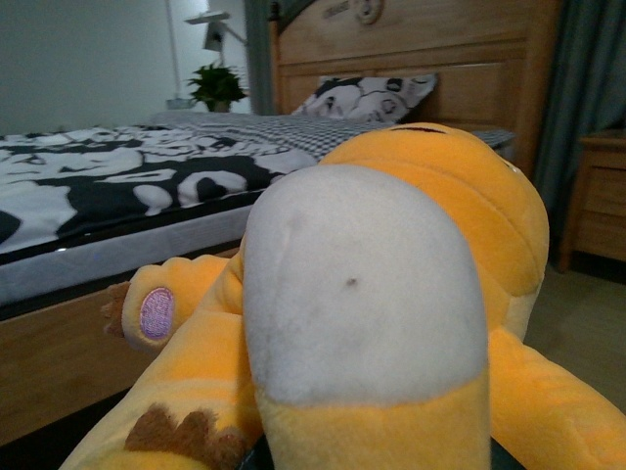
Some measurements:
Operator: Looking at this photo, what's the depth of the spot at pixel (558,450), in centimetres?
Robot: Somewhere near 9.9 centimetres.
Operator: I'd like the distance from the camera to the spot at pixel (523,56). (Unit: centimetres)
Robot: Approximately 126.3 centimetres.
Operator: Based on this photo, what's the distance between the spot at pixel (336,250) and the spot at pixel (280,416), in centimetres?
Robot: About 3.5 centimetres, straight-line.
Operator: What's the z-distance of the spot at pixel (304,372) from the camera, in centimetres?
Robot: About 7.3 centimetres from the camera.
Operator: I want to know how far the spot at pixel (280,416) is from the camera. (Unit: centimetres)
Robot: About 7.7 centimetres from the camera.
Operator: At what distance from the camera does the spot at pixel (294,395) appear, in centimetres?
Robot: 7.4 centimetres or so.
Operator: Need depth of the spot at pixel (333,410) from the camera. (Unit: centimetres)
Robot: It's roughly 7.2 centimetres from the lens.
